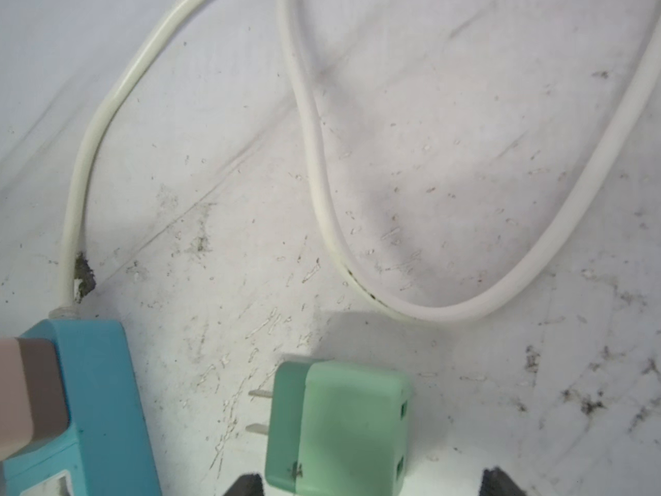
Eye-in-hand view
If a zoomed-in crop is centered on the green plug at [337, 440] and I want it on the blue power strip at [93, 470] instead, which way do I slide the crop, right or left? Left.
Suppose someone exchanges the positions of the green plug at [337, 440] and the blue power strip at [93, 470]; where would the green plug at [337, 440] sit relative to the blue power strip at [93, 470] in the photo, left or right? Left.
